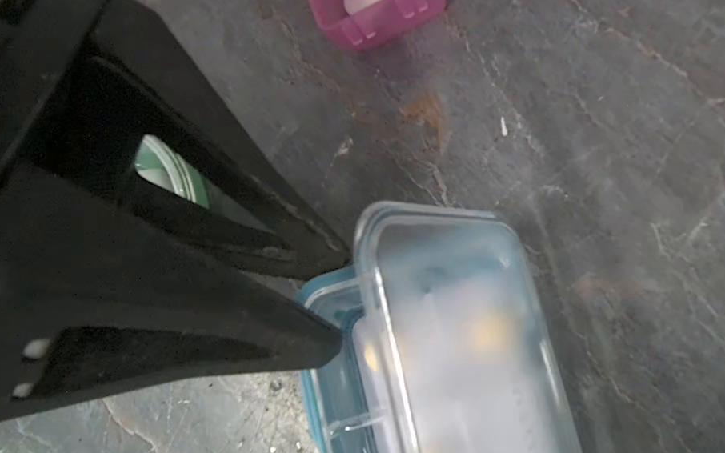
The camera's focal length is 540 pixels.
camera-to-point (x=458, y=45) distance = 17.3 cm.
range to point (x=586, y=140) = 15.4 cm.
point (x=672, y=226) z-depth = 14.2 cm.
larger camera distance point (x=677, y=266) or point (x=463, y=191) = Point (x=463, y=191).
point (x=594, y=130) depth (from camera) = 15.4 cm.
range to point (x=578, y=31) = 15.9 cm.
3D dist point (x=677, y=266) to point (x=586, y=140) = 4.4 cm.
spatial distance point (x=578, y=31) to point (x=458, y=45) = 3.9 cm.
